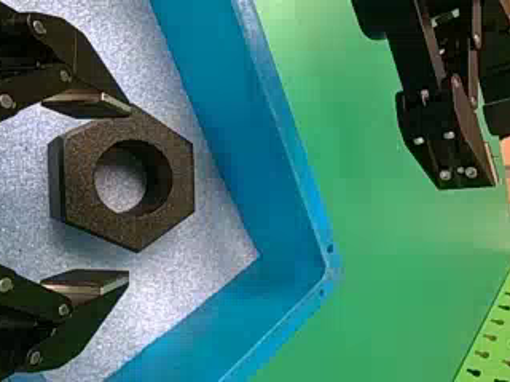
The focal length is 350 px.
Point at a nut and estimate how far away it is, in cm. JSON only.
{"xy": [137, 134], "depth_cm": 23.7}
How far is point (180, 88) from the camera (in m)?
0.296
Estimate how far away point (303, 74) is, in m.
0.398
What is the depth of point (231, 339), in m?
0.251
